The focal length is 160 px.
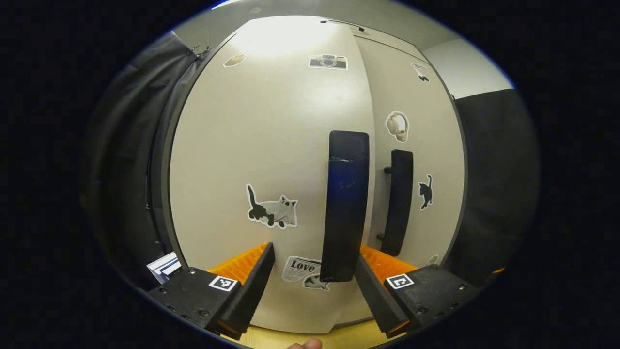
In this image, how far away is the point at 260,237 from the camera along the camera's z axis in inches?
5.49

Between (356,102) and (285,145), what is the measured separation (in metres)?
0.093

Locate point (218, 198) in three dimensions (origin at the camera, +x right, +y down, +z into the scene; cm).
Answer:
(-9.5, 2.6, 14.2)

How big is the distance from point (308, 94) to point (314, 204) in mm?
129

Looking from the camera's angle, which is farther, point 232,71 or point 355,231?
point 232,71

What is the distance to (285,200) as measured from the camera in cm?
14.0

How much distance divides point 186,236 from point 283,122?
202 mm

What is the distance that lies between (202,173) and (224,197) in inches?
1.71

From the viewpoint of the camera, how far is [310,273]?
13.7cm

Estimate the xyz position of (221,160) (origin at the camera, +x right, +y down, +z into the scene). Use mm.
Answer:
(-91, -20, 143)

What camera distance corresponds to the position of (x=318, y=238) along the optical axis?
13.8 centimetres

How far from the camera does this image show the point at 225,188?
0.142 m

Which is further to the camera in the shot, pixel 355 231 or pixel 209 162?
pixel 209 162

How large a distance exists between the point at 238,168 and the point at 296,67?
155 mm

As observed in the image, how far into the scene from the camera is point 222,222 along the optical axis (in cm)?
14.1

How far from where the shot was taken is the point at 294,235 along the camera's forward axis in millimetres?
139

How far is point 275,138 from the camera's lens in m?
0.143

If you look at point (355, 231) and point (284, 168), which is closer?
point (355, 231)

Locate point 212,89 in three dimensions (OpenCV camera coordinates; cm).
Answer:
(-13.0, -13.5, 14.7)

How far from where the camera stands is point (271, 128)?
143 millimetres
